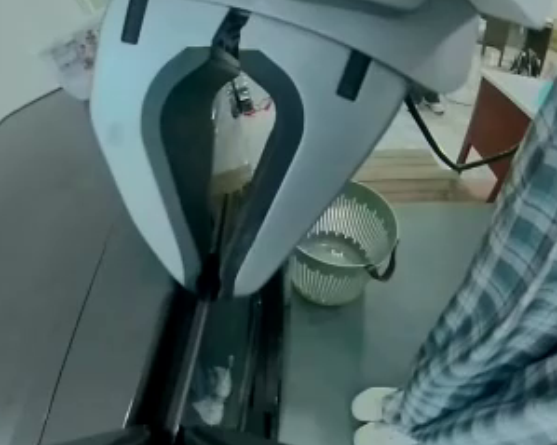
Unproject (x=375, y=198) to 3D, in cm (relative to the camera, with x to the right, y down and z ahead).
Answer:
(29.1, -7.6, 90.8)

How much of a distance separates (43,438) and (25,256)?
135 millimetres

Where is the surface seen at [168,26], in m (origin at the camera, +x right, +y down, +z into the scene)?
(-0.030, -0.067, 0.084)

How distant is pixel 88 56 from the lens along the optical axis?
26.6 cm

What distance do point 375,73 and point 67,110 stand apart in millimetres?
397

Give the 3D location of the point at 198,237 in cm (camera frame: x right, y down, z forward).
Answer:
(-3.5, 0.6, 12.2)

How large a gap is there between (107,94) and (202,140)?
0.165ft

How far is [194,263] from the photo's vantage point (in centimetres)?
12.2

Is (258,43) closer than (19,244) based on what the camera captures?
Yes

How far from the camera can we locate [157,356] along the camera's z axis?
10.7 centimetres

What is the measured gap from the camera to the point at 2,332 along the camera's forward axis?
10.2 cm

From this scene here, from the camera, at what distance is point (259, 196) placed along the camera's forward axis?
0.367 feet

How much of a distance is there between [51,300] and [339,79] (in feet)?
0.571

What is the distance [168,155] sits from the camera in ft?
0.350

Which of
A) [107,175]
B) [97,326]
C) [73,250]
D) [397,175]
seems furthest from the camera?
[397,175]

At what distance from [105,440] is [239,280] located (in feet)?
0.283

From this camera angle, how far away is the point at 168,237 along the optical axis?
11.4cm

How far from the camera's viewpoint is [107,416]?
86mm

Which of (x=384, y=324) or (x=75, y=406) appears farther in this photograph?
(x=384, y=324)

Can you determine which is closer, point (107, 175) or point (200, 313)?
point (200, 313)

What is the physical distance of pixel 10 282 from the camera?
0.130 metres

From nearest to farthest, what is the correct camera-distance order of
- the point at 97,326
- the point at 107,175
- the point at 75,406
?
the point at 75,406 → the point at 97,326 → the point at 107,175
